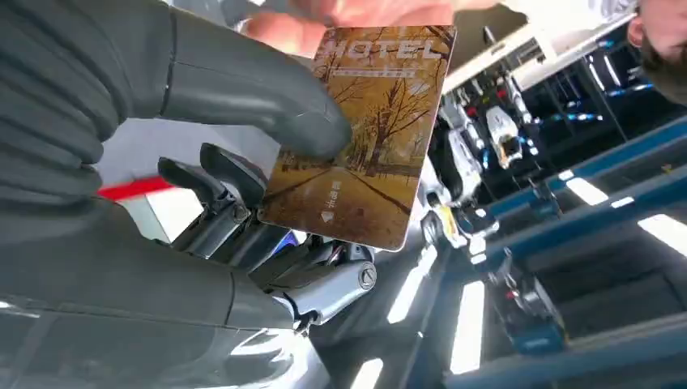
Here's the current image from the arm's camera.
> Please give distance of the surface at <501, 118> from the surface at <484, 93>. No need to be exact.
0.4 m
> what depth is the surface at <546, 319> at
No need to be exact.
1.9 m
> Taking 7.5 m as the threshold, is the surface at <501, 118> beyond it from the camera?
no
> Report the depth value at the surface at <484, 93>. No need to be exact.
4.0 m
